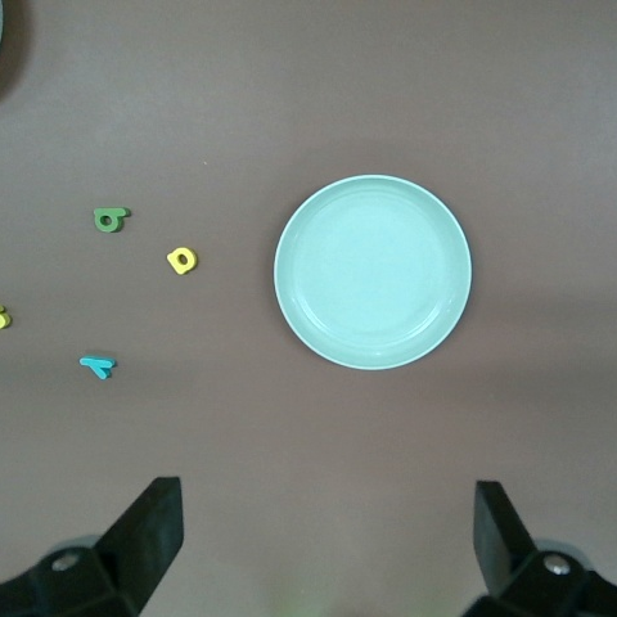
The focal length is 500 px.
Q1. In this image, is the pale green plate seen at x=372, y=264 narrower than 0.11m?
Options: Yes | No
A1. No

